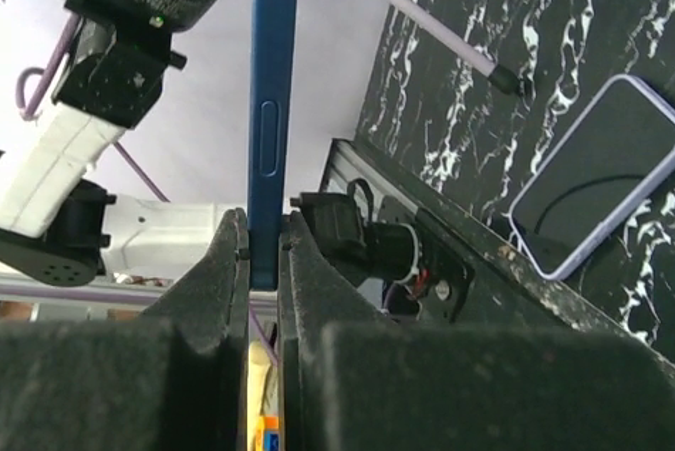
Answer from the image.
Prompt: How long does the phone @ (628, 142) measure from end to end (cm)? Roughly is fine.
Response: 15

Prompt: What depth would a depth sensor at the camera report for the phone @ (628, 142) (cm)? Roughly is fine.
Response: 37

